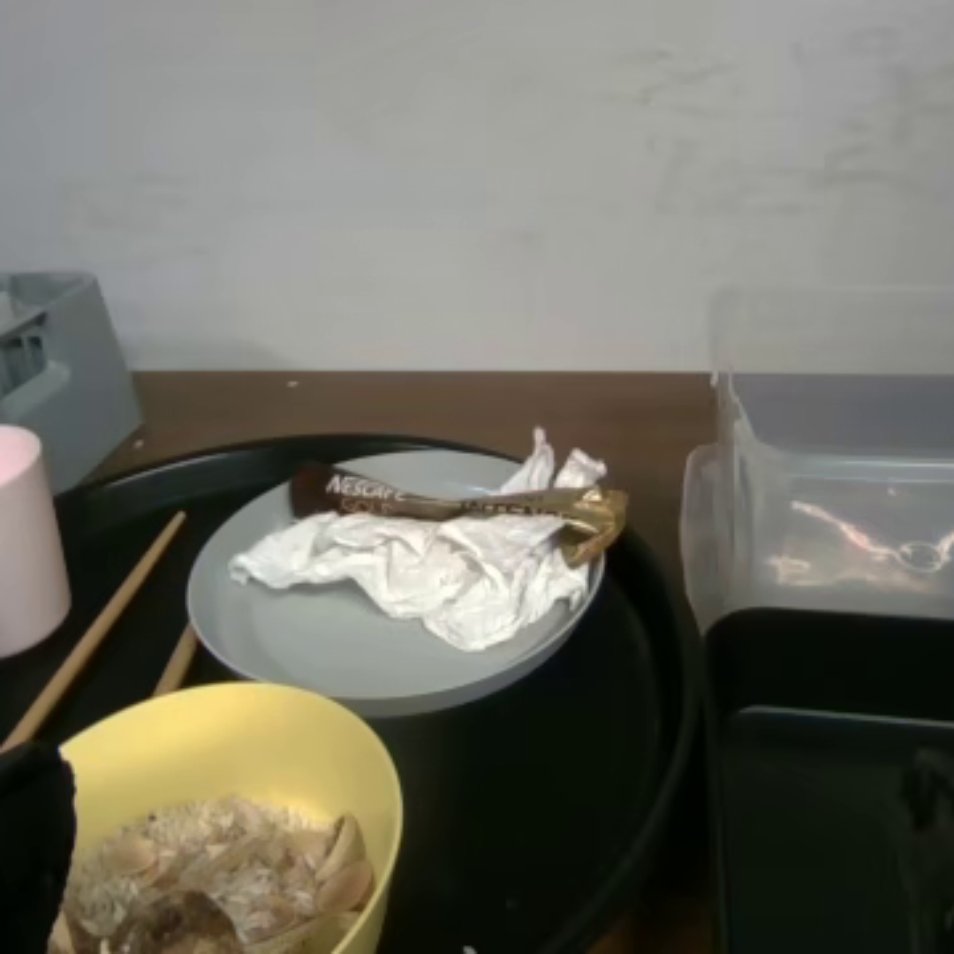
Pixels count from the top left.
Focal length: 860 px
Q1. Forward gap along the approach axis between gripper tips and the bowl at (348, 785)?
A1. 136mm.

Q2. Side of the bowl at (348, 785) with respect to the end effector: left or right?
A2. Left.

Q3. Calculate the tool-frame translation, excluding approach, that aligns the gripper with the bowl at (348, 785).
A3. Left by 42mm, down by 133mm.

